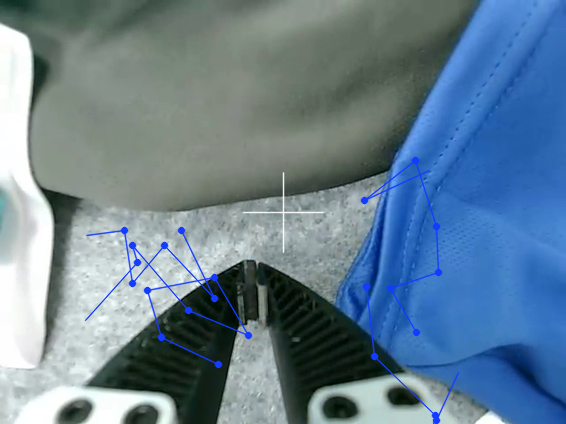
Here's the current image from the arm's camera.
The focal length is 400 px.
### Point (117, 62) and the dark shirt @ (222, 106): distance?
Roughly 35 millimetres

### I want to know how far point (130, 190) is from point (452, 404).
Roughly 128 millimetres

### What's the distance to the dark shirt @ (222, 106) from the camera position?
Roughly 126 millimetres

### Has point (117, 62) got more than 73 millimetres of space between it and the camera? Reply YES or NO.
YES

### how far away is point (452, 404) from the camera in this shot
Roughly 136 millimetres

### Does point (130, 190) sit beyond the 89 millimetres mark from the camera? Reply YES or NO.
YES

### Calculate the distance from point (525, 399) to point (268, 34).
Roughly 146 millimetres

